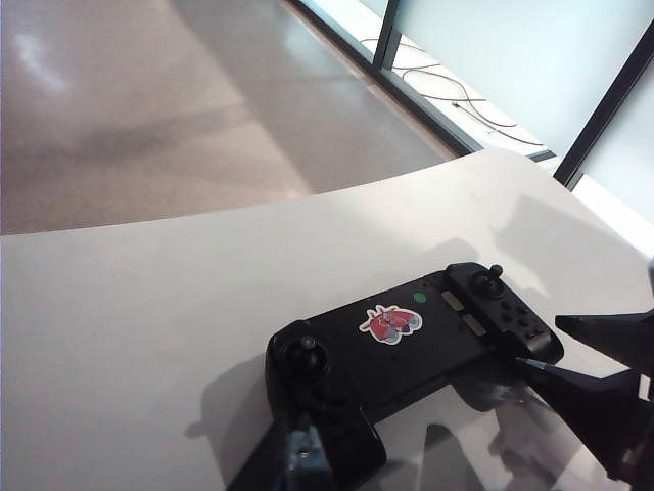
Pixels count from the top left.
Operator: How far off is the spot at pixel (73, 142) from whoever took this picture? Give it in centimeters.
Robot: 149.0cm.
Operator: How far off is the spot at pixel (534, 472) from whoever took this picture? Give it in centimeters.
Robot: 32.5cm.
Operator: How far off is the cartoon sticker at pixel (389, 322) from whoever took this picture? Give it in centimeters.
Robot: 35.3cm.
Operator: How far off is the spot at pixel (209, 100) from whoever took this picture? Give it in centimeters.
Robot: 183.2cm.
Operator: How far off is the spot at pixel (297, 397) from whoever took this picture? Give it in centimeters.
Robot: 28.4cm.
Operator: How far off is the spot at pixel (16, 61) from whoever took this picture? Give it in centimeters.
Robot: 174.6cm.
